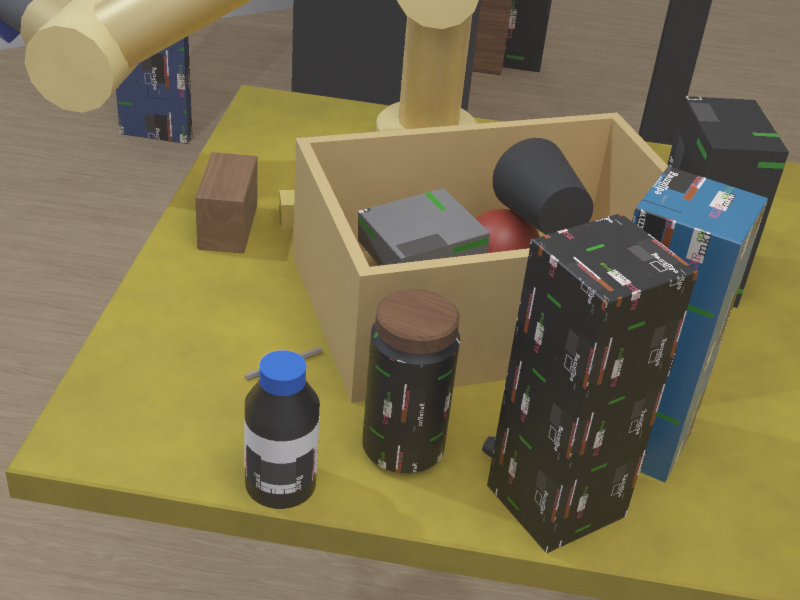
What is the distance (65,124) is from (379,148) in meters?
2.19

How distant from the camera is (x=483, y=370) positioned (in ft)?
2.85

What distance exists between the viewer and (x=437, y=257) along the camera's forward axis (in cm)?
85.3

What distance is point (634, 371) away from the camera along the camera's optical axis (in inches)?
26.36

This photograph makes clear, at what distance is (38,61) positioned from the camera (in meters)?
0.97

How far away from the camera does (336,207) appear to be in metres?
0.84

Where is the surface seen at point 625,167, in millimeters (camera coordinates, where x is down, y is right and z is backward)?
(-118, 201, -985)

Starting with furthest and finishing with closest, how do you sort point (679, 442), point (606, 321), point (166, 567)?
1. point (166, 567)
2. point (679, 442)
3. point (606, 321)

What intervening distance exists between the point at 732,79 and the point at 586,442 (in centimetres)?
305.3

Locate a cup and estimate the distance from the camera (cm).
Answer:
[541, 186], 88.3 cm

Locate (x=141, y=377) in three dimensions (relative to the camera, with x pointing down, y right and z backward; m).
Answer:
(0.060, -0.199, -0.850)

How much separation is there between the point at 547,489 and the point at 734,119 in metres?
0.39

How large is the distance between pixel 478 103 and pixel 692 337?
255.7 centimetres

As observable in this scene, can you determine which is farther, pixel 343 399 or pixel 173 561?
pixel 173 561

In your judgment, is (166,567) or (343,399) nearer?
(343,399)

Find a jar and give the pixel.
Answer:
(410, 380)

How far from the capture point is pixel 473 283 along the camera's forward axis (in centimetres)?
80.9

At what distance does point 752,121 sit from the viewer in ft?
3.04

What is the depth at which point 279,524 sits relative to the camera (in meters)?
0.75
